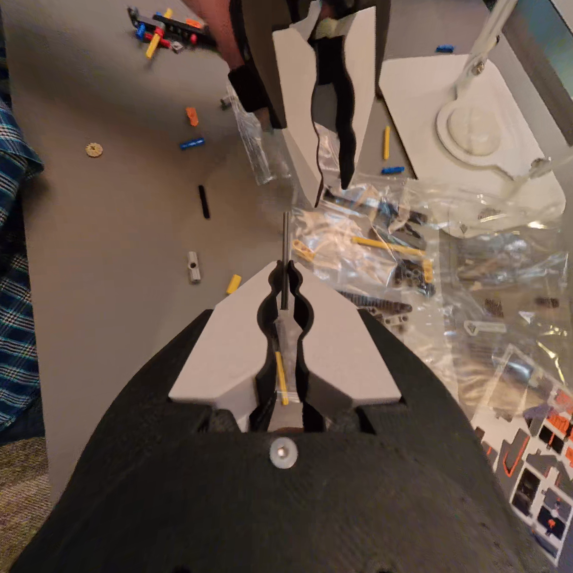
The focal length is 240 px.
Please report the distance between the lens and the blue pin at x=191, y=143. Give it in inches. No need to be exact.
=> About 9 inches.
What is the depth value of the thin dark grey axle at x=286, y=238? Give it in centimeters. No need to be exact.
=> About 15 centimeters.
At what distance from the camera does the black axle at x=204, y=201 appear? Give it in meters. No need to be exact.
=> About 0.21 meters.
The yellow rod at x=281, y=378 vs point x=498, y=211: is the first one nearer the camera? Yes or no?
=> Yes.
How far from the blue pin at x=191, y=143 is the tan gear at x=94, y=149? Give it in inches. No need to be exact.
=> About 3 inches.
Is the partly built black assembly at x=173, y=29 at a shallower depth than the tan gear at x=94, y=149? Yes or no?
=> No.
